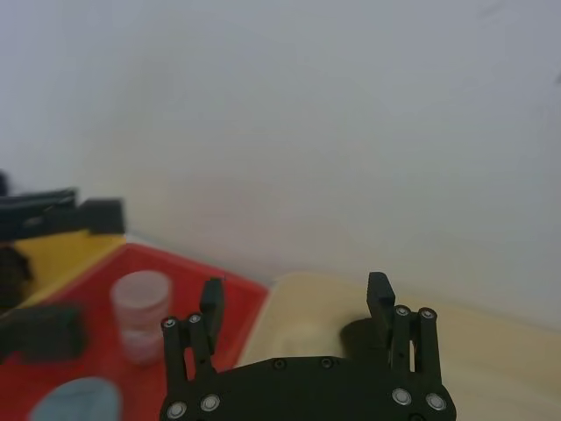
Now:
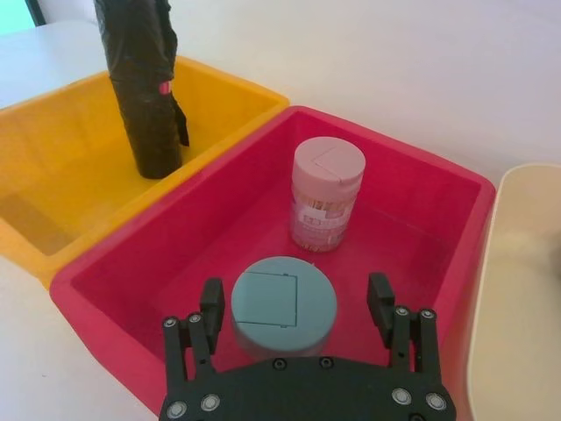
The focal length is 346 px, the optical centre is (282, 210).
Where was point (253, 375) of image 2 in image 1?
on the gripper
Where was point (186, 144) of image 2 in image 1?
[27, 278]
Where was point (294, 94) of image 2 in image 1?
[138, 223]
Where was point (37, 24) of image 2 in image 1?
out of view
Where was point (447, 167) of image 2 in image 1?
[235, 281]
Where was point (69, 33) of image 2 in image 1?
out of view
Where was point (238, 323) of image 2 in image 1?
out of view
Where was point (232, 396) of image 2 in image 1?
on the gripper
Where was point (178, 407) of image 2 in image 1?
on the gripper
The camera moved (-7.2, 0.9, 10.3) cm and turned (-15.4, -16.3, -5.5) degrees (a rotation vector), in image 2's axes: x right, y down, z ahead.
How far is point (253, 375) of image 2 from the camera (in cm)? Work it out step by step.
In image 1: it moves with the camera, so can't triangulate
Estimated depth ≈ 10.8 cm
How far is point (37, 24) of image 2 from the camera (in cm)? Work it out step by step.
In image 1: out of view, so can't triangulate
Estimated depth ≈ 73.1 cm
